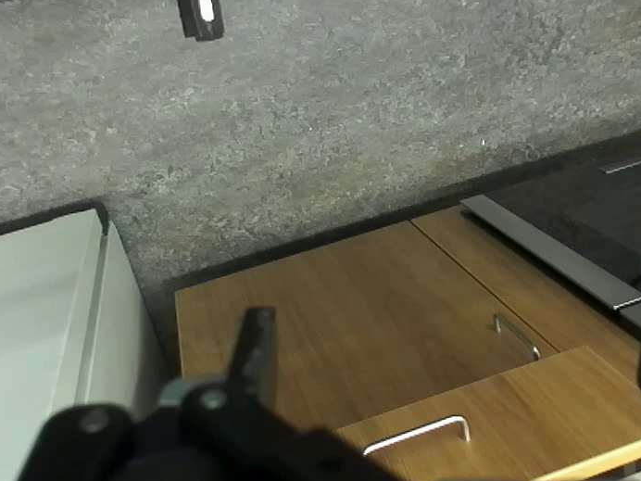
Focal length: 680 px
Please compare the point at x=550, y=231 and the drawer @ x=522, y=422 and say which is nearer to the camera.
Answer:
the drawer @ x=522, y=422
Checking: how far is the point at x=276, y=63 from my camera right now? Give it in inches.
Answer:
48.8 inches
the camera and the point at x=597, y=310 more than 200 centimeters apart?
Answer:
nope
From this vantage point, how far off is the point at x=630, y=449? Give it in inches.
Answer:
23.1 inches
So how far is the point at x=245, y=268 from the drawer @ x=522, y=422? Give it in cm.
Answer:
81.6 centimeters
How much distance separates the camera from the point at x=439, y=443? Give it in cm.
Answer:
64.9 centimeters
